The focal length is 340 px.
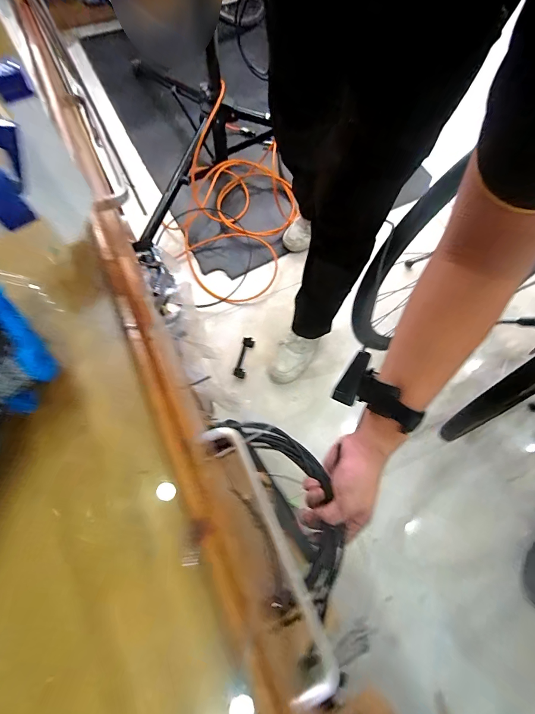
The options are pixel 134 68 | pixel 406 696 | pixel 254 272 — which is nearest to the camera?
pixel 406 696

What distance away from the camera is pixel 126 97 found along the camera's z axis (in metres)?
1.510

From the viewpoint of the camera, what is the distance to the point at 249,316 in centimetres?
109.8

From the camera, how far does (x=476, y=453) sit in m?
0.980

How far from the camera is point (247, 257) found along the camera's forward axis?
116.1 centimetres

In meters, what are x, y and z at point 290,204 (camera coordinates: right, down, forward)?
(0.083, -0.552, 1.228)

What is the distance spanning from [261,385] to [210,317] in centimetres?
28.4

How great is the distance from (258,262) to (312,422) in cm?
56.7

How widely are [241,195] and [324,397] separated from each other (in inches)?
32.41

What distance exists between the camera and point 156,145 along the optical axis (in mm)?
1644

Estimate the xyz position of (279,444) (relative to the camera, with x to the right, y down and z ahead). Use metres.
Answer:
(0.015, 0.113, 0.442)

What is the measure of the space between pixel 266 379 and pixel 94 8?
5.436 feet

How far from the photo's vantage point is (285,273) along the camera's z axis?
1141 millimetres

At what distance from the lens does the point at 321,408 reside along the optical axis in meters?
1.020

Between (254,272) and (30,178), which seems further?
(254,272)

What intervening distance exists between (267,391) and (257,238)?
0.555 m

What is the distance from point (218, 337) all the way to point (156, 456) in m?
0.888

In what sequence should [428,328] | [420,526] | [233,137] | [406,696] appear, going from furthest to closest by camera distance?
[233,137], [420,526], [406,696], [428,328]

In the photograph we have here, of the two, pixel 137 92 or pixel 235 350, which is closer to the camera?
pixel 235 350

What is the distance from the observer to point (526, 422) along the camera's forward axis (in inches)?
39.43

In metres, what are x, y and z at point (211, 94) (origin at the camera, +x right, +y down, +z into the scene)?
(-0.186, -0.868, 1.125)

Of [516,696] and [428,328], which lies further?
[516,696]

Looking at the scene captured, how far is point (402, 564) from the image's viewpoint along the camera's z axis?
882mm
